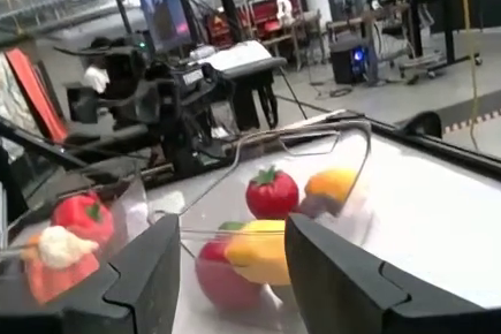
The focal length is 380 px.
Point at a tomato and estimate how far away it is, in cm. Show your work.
Pixel: (273, 192)
Opposite edges: (253, 214), (290, 176)
Size in the image = √((290 - 253)² + (214 - 176)²) = 53 px
Actual size ≈ 6.3 cm
Depth = focal length · actual size / size in the image = 380 · 6.3 / 53 = 45.2 cm
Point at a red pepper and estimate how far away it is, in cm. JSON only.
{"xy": [93, 228], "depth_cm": 44.9}
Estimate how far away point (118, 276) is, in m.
0.068
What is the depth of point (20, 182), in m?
0.784
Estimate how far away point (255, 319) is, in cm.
34.0
